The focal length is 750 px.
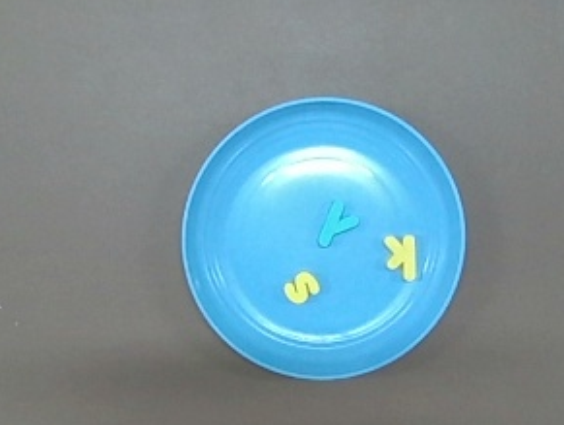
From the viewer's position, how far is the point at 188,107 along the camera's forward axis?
1.799 ft

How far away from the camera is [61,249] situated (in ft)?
1.805

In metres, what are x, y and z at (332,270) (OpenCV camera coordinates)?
(0.036, 0.043, 0.545)

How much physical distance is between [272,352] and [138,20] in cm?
25.5

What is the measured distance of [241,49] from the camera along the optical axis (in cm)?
54.8

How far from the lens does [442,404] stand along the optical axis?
55.7cm

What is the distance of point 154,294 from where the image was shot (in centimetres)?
55.2

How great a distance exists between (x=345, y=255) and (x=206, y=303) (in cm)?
10.6

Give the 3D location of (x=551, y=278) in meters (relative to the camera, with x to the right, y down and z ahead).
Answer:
(0.197, 0.049, 0.556)

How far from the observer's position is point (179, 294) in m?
0.552

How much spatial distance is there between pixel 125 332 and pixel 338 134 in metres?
0.213

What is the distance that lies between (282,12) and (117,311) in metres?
0.246

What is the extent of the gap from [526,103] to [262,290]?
230 mm

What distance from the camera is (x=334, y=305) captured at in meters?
0.544

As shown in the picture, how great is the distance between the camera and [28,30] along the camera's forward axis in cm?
54.5

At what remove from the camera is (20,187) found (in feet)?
1.799

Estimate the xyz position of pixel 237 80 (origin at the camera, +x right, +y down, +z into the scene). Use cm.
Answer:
(-3.3, -9.3, 54.8)

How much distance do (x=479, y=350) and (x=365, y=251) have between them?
0.376ft
